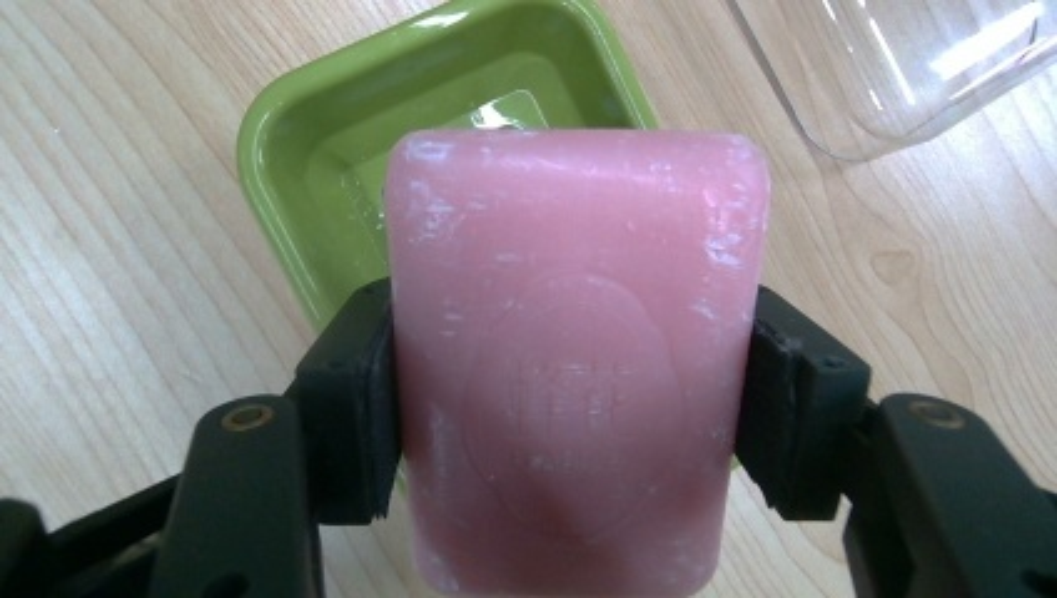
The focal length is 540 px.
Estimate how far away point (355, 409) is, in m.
0.070
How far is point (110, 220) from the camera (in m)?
0.143
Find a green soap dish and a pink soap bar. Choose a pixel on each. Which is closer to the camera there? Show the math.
Green soap dish: pixel (512, 63), depth ≈ 13.2 cm
Pink soap bar: pixel (577, 235), depth ≈ 7.0 cm
Compare the depths: 7.0 < 13.2
Answer: pink soap bar
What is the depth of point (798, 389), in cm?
7.4
